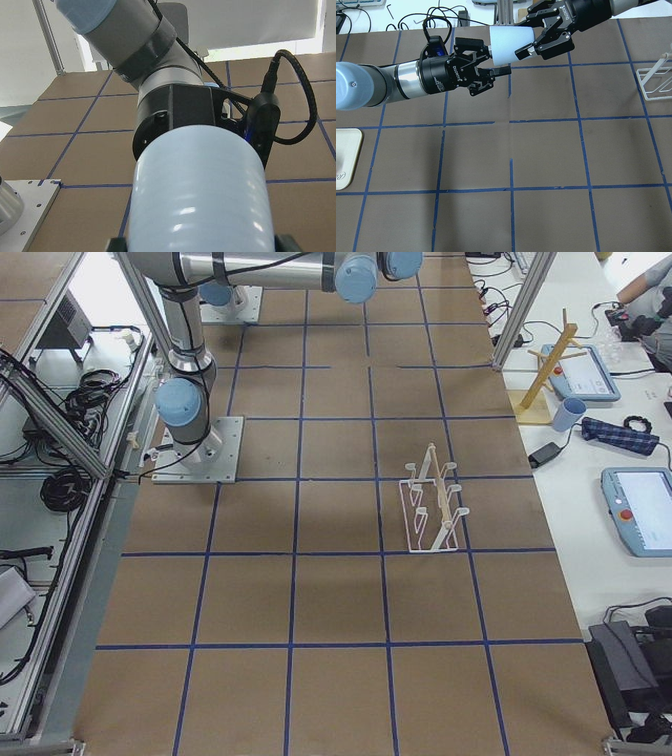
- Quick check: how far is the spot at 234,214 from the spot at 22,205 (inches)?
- The 3D distance between the spot at 234,214 and the spot at 22,205 comes to 29.8 inches.
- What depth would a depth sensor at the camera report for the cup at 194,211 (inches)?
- The z-distance from the camera to the cup at 194,211 is 5.2 inches.
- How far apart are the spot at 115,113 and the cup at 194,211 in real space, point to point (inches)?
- Taking depth into account, the spot at 115,113 and the cup at 194,211 are 40.3 inches apart.
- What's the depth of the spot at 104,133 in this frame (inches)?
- From where the picture was taken, the spot at 104,133 is about 41.0 inches away.
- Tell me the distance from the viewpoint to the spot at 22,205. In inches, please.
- The spot at 22,205 is at a depth of 30.9 inches.
